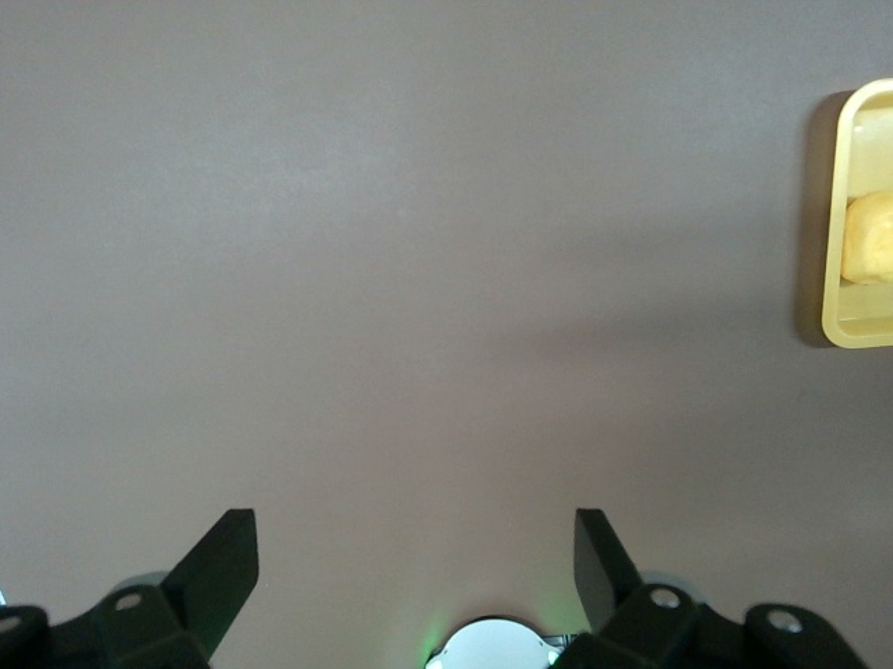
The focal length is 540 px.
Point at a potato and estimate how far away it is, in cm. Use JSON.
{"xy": [868, 237], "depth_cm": 52.2}
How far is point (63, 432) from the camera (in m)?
0.66
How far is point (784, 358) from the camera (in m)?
0.59
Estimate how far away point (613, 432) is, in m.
0.62
